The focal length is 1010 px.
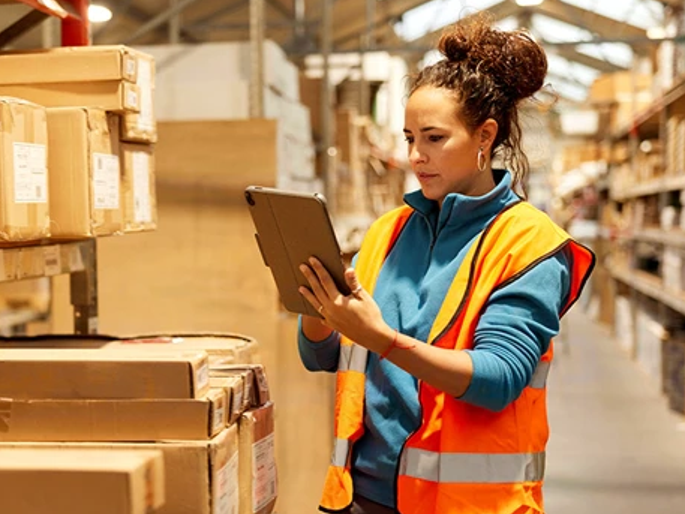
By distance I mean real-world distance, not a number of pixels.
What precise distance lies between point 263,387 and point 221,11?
912 cm

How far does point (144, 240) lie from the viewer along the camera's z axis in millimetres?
3806

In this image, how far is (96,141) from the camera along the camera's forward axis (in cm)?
204

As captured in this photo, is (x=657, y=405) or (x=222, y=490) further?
(x=657, y=405)

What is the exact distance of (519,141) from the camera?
2030 mm

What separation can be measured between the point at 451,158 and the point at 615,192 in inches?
416

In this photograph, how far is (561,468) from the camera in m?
5.63

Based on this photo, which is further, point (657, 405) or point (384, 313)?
point (657, 405)

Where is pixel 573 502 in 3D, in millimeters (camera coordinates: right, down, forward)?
(1120, 1194, 4942)

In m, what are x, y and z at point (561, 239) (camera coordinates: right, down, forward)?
(0.40, -0.03, 1.85)

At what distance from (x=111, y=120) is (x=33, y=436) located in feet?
2.76

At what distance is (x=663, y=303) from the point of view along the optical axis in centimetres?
848

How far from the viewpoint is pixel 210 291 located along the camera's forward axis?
378 centimetres

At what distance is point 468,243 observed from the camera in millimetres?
1877

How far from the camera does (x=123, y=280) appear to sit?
12.5ft

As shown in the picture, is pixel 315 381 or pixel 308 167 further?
pixel 308 167

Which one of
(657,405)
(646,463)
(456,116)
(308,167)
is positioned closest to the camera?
(456,116)

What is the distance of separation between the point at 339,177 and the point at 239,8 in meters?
4.71

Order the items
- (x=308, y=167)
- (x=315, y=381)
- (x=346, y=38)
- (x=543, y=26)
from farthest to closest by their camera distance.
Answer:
(x=543, y=26) > (x=346, y=38) > (x=308, y=167) > (x=315, y=381)

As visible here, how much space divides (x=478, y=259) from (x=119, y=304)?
2284 millimetres

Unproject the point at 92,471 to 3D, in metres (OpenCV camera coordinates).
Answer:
(-0.31, 0.26, 1.23)

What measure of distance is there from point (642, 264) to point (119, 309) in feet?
23.9

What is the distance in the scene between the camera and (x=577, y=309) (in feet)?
49.2
